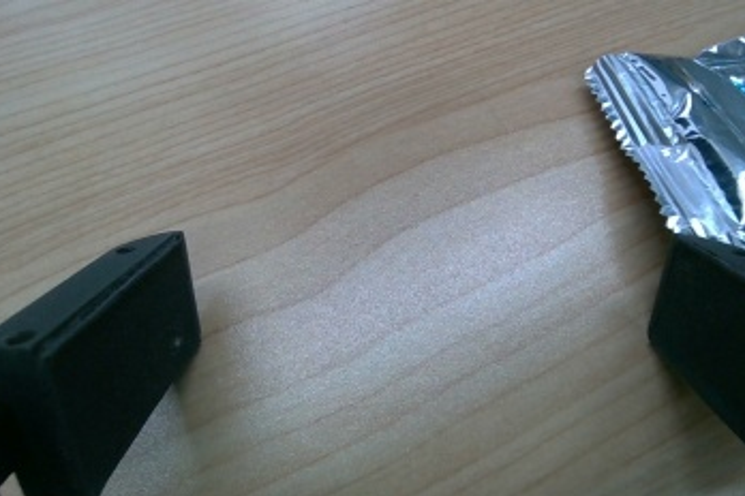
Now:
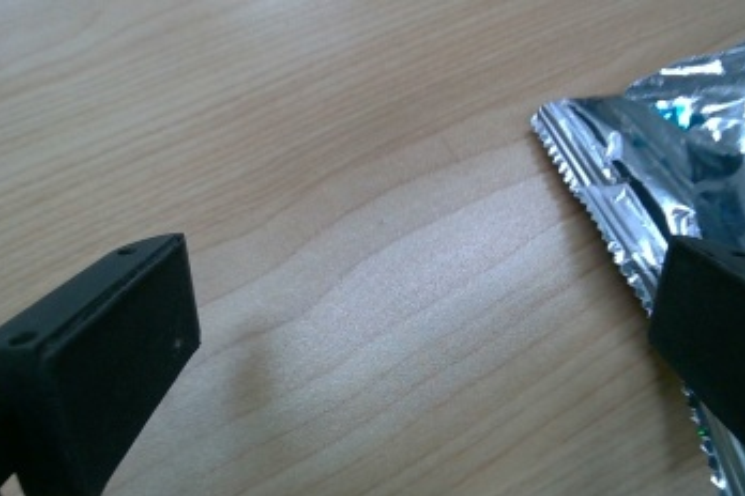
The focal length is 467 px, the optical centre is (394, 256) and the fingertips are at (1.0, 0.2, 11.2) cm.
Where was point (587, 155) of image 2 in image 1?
[647, 111]
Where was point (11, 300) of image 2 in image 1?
out of view
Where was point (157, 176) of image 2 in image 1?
[165, 129]
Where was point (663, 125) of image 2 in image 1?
[738, 97]
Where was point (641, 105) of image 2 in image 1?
[714, 74]
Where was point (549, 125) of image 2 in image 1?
[605, 78]
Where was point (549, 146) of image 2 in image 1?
[602, 101]
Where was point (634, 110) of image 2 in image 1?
[706, 76]
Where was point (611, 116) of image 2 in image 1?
[679, 76]
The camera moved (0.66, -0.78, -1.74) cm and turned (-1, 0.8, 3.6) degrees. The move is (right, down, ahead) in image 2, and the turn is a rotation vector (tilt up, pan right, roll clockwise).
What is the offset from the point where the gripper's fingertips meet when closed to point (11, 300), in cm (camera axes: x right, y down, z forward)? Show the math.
In image 1: out of view, so can't triangulate
Estimated depth ≈ 12.2 cm
Right of the camera = (x - centre x) × depth / focal length = (11 - 394) × 12.2 / 467 = -10.0 cm
Down from the camera = (y - centre y) × depth / focal length = (300 - 256) × 12.2 / 467 = 1.1 cm
Offset = (right, down, depth) - fingertips = (-10.0, 1.1, 12.2) - (1.0, 0.2, 11.2) = (-11.0, 0.9, 1.0) cm
Is that point where the fingertips would close? no
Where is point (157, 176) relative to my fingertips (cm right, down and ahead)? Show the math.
In image 1: (165, 129)
Lens distortion: small
Without the rotation = (165, 129) rotated by (1, -0.8, -3.6) degrees = (148, 134)
Parallax in y = 134 - 176 = -42 px
Pixels from centre = 134 - 256 = -122 px
Depth = (focal length × move down - pixels from centre × move ahead) / parallax = (467 × (-0.78) - (-122) × (-1.74)) / (-42) = (-364.26 - 212.28) / (-42) = -576.54 / (-42) = 13.7 cm
Right of the camera = (x - centre x) × depth / focal length = (157 - 394) × 13.7 / 467 = -7.0 cm
Down from the camera = (y - centre y) × depth / focal length = (176 - 256) × 13.7 / 467 = -2.3 cm
Offset = (right, down, depth) - fingertips = (-7.0, -2.3, 13.7) - (1.0, 0.2, 11.2) = (-8.0, -2.5, 2.5) cm
Is that point where the fingertips would close? no
